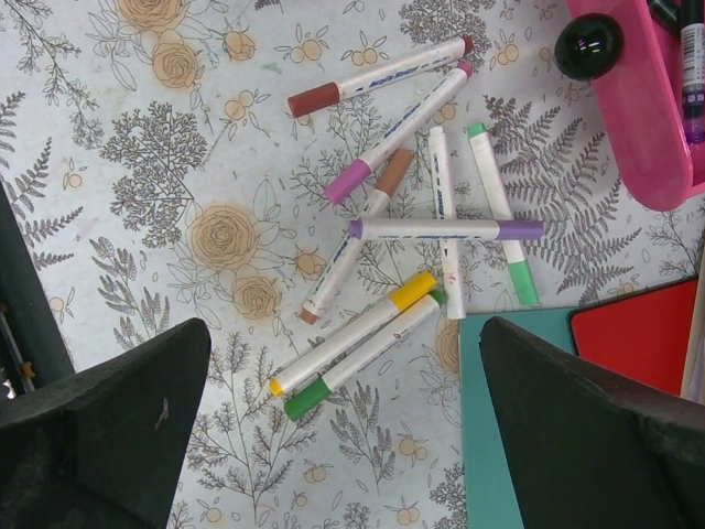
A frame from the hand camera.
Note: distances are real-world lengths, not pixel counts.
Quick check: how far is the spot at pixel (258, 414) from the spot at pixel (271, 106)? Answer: 19.1cm
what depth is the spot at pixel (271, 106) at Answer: 29.2cm
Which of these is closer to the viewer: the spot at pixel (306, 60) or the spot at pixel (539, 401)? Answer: the spot at pixel (539, 401)
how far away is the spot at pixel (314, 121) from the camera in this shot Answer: 29.7cm
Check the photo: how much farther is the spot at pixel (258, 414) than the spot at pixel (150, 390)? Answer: 19.2cm
